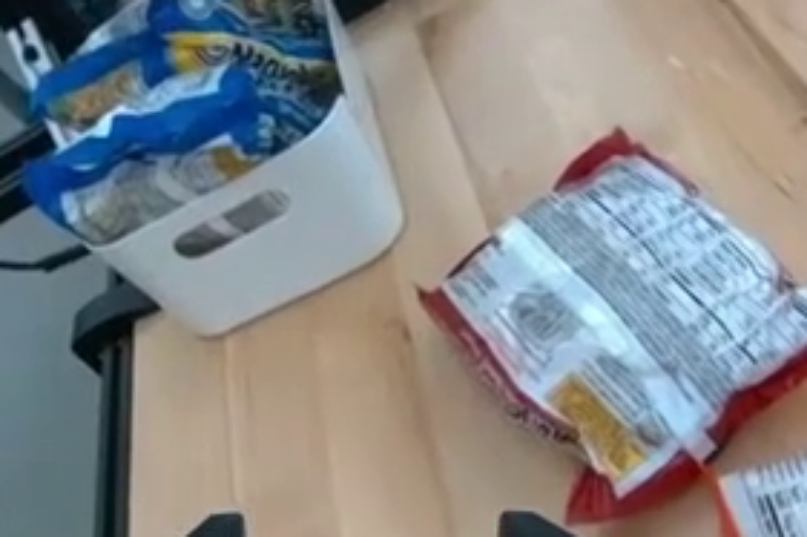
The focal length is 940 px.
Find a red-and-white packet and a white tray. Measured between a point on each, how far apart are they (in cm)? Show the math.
Red-and-white packet: pixel (644, 323), depth ≈ 29.6 cm
White tray: pixel (242, 228), depth ≈ 41.1 cm
Difference in the image plane ≈ 14.3 cm
Depth difference = 41.1 − 29.6 = 11.5 cm
Total distance = √(difference in the image plane² + depth difference²) = √(14.3² + 11.5²) = 18.4 cm
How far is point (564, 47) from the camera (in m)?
0.465
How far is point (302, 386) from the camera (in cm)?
42.1
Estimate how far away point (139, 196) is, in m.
0.395
